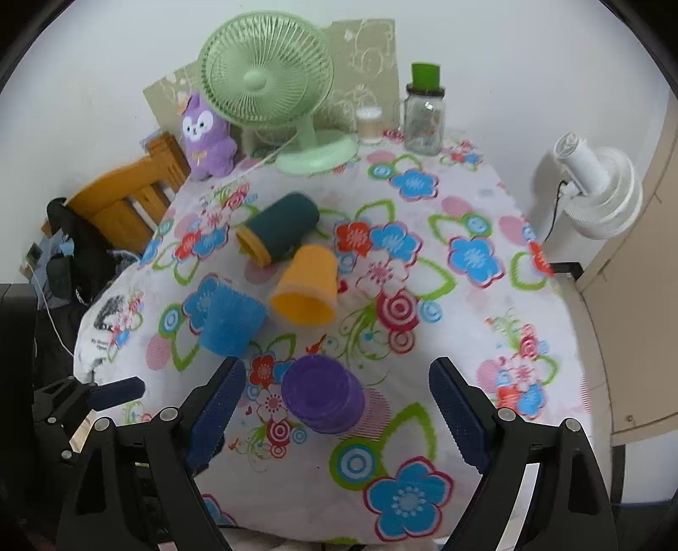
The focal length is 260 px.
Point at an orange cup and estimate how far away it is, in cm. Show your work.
Pixel: (316, 270)
Edge pixels: (293, 323), (332, 252)
Span in the image = √((332 − 293)² + (323 − 252)²) = 81 px
Actual span ≈ 9.0 cm
Distance from the camera = focal length × actual span ÷ span in the image = 260 × 9.0 ÷ 81 = 28.9 cm
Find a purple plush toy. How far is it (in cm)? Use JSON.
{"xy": [210, 146], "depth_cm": 45.8}
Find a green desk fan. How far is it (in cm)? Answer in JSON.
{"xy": [286, 77], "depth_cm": 26.6}
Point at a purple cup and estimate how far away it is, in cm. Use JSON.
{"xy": [321, 393], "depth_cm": 17.9}
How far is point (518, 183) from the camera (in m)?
0.614
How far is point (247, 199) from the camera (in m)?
0.449
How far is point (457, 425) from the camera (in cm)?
8.1
